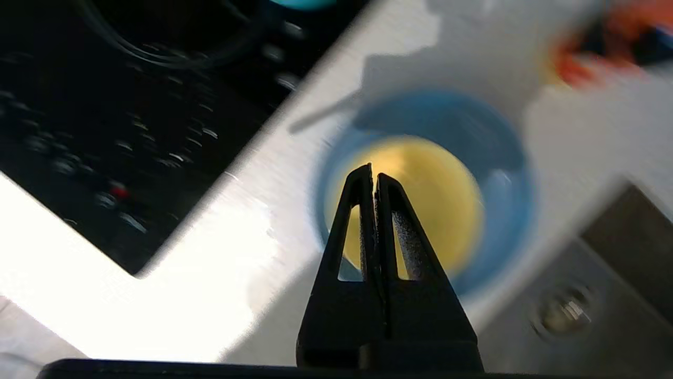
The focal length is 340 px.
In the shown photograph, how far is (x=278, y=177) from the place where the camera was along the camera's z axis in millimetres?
296

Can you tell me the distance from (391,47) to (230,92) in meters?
0.143

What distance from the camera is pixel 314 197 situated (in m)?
0.298

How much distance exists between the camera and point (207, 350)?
318 millimetres

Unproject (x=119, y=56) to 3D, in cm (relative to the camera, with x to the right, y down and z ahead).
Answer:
(-18.3, -11.8, 28.5)

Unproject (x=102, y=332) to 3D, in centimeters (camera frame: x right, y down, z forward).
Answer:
(-21.5, 12.6, 31.2)

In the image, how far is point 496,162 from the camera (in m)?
0.310

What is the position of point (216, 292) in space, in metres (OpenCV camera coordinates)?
(-0.108, 0.088, 0.309)

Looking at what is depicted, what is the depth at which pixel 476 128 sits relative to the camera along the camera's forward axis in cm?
30.4

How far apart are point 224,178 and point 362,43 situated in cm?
16.5

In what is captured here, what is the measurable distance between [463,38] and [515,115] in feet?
0.269

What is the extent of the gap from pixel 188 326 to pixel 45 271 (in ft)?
0.437

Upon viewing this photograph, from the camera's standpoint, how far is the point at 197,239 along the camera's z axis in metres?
0.301

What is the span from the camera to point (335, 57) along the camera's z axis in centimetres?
28.8

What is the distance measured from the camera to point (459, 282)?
1.055ft

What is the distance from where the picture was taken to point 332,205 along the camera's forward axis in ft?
0.980

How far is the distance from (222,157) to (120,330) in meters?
0.186

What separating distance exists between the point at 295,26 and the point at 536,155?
0.244m

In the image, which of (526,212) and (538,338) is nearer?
(526,212)

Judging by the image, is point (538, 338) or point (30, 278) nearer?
point (30, 278)
